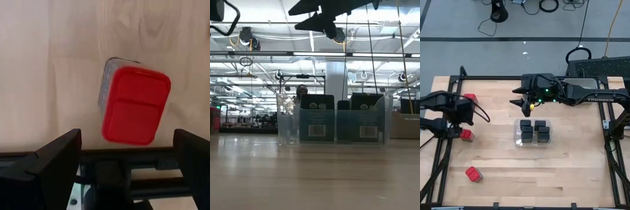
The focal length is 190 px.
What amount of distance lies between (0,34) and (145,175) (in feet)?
0.794

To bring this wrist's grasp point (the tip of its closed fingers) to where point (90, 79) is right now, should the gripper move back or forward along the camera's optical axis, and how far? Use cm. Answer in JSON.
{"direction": "forward", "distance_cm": 10.9}

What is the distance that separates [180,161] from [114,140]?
66 mm

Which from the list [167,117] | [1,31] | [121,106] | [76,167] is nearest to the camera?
[76,167]

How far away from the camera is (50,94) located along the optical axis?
0.718 feet

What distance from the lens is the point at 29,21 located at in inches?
7.60

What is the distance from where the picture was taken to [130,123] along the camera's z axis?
149 mm

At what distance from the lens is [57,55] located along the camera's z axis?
20.6 centimetres

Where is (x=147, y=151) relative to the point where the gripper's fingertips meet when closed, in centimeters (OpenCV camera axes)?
(4.2, 4.0, 13.4)

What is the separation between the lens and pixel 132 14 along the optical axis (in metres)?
0.200

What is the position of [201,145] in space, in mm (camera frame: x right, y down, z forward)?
(42, 18, 80)

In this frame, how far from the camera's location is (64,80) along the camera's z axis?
0.215 m

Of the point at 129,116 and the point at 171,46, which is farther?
the point at 171,46

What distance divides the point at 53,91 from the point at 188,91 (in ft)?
0.542

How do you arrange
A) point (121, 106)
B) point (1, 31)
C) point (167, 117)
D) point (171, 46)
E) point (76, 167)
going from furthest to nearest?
point (167, 117) → point (171, 46) → point (1, 31) → point (121, 106) → point (76, 167)

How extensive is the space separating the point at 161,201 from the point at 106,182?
13.0cm

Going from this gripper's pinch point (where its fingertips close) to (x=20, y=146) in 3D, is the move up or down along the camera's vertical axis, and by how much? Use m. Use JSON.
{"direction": "down", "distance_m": 0.032}

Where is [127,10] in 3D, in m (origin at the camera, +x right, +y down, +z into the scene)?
(0.024, -0.099, 0.198)

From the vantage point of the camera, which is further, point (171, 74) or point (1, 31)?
point (171, 74)

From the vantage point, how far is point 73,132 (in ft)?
0.322

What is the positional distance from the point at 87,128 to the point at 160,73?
0.415 feet

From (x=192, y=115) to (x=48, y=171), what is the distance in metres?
0.226

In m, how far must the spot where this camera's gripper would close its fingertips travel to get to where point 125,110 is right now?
0.039

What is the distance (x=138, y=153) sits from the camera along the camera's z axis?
23.9 centimetres

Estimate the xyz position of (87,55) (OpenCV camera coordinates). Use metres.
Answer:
(-0.019, -0.055, 0.209)

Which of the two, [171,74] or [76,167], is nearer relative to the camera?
[76,167]

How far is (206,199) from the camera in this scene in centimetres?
7.5
